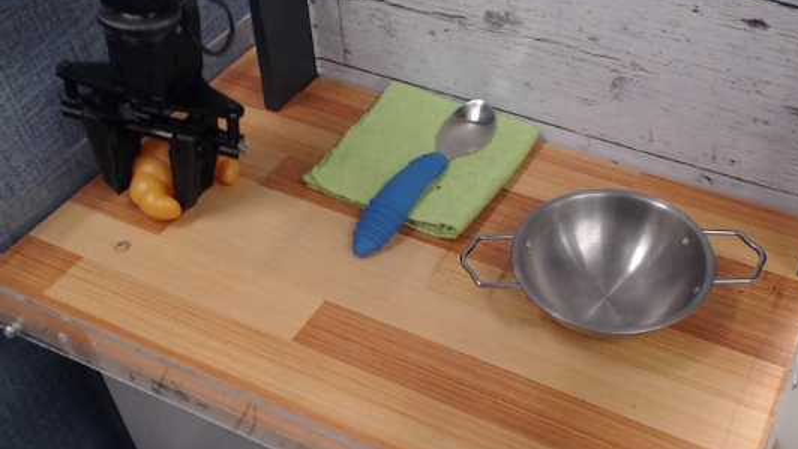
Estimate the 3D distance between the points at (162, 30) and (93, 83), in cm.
6.0
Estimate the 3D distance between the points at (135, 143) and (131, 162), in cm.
1.1
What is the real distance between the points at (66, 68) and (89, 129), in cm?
3.3
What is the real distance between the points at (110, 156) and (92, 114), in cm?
2.6
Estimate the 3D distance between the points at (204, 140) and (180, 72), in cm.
3.7
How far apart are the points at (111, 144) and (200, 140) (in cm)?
5.4
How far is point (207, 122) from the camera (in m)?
0.482
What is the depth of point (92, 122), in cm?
48.2
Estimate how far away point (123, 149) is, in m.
0.506
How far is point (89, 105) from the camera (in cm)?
48.2
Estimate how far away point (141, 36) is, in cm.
43.6
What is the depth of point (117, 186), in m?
0.511
